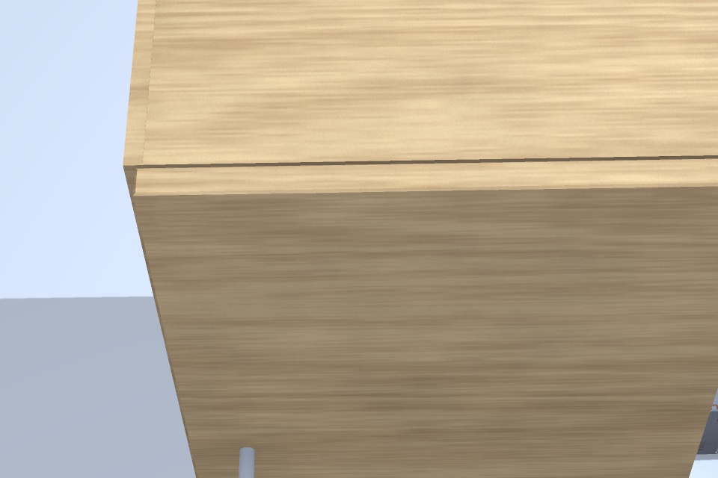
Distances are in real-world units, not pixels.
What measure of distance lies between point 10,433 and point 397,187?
664 millimetres

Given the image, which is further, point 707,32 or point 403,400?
point 403,400

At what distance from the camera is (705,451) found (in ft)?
4.062

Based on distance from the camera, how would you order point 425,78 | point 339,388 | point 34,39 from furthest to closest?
point 34,39
point 339,388
point 425,78

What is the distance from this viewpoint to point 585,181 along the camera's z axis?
686 mm

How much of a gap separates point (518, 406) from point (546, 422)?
23 mm

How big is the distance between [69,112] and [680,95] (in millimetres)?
823

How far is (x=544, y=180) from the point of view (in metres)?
0.687

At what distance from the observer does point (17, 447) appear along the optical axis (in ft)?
4.129

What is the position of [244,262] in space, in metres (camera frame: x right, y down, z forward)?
(-0.050, 0.010, 0.731)

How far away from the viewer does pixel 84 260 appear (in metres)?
1.351

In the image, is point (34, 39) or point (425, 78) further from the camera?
point (34, 39)

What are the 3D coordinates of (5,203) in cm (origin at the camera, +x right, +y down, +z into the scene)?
(-29.2, -2.9, 138.4)

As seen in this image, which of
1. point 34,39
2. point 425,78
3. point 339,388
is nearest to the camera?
point 425,78

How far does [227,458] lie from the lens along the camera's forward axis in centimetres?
89.0

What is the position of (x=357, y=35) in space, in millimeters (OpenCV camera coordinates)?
(-1, -89, 733)

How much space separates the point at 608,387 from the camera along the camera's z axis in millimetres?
826

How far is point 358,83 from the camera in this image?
2.354ft

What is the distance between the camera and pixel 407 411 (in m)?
0.846

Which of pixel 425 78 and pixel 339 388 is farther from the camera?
pixel 339 388

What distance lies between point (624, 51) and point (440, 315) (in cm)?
14.6

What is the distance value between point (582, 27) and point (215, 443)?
0.299 metres

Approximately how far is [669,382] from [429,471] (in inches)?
5.91
